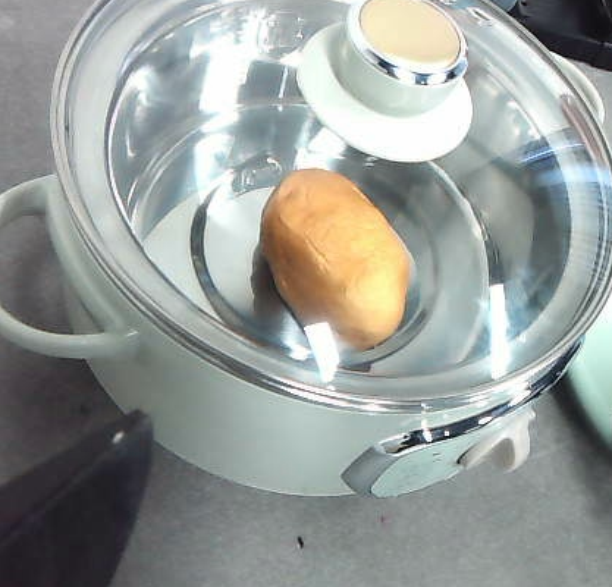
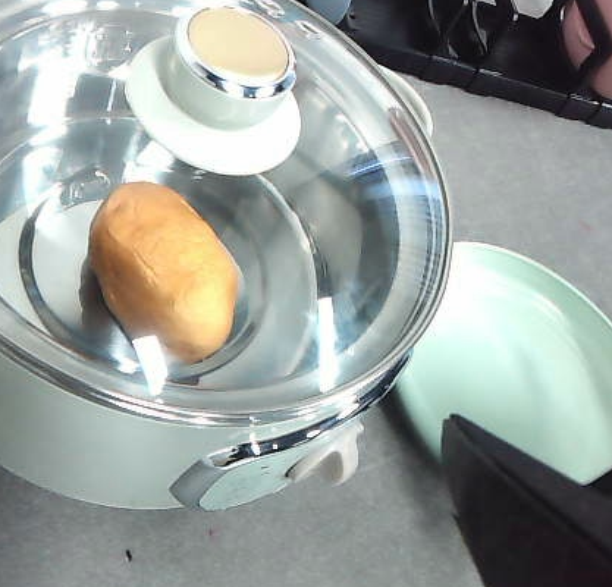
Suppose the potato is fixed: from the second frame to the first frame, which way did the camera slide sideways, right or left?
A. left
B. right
A

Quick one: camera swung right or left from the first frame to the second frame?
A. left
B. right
B

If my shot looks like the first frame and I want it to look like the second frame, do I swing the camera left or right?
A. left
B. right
B

